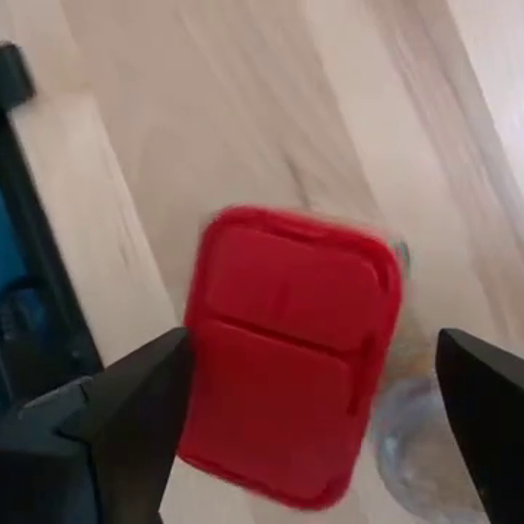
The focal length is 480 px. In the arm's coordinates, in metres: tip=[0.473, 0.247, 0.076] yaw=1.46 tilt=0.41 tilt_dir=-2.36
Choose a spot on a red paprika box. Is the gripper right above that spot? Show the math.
Red paprika box: at (290, 350)
Where the gripper would land: (316, 342)
Gap right in the picture ≈ -0.004 m
Gap up in the picture ≈ -0.001 m
Picture right, in the arm's axes = (cos(yaw), sin(yaw)) = (cos(1.46), sin(1.46)) = (0.111, 0.994)
Picture up, in the arm's axes = (-sin(yaw), cos(yaw)) = (-0.994, 0.111)
Move = gap right × picture right + gap up × picture up = -0.004 × (0.111, 0.994) + (-0.001) × (-0.994, 0.111) = (0.001, -0.004) m
New position = tip + move = (0.473, 0.247) + (0.001, -0.004) = (0.474, 0.243) m
Distance to move = √(0.001² + (-0.004)²) = 0.004 m
Lined up (within 0.02 m)? 0.004 < 0.02, so yes
